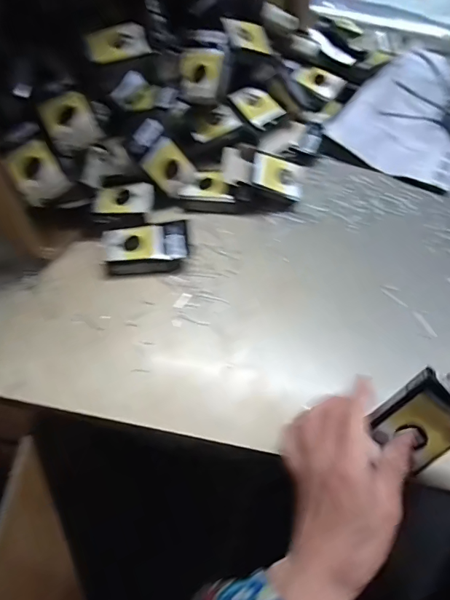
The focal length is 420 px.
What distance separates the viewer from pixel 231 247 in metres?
0.507

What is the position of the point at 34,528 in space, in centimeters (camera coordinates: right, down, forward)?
(-18.8, 22.5, 41.5)

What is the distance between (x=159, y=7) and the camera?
0.498m

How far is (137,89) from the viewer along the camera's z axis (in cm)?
51.0

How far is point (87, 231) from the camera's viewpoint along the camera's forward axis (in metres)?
0.508

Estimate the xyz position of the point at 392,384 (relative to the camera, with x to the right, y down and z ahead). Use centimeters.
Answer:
(17.1, 8.6, 42.9)

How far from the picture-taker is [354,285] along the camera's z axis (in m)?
0.480

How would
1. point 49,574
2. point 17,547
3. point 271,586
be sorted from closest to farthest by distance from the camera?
1. point 271,586
2. point 17,547
3. point 49,574

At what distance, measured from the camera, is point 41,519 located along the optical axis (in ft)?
1.404

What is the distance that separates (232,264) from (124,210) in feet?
0.466

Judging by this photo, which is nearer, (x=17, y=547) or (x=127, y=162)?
(x=17, y=547)

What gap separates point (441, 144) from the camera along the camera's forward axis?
1.927ft

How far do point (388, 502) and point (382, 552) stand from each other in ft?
0.100

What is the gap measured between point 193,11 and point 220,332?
44.3 cm

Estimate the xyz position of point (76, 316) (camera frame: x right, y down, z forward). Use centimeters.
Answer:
(-16.1, 1.8, 45.4)

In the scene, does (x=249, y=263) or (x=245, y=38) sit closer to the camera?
(x=249, y=263)

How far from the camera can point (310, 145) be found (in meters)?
0.588

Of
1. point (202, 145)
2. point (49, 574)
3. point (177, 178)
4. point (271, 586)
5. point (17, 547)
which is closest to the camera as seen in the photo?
point (271, 586)

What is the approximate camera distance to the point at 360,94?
65.2cm

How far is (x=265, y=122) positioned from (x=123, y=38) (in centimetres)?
20.2

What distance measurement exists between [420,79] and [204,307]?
479mm

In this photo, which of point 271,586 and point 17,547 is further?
point 17,547

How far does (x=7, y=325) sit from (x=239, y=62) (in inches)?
17.48
